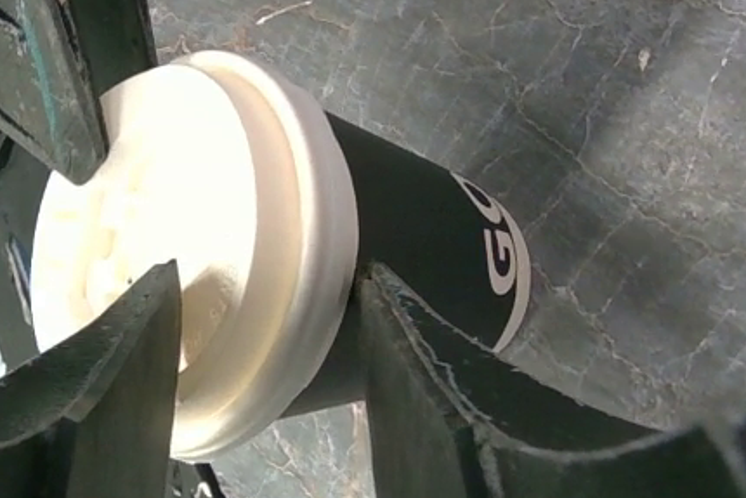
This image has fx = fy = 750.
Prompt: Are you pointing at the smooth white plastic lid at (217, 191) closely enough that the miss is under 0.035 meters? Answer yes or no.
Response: Yes

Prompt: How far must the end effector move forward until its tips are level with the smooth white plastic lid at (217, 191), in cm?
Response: 1.0 centimeters

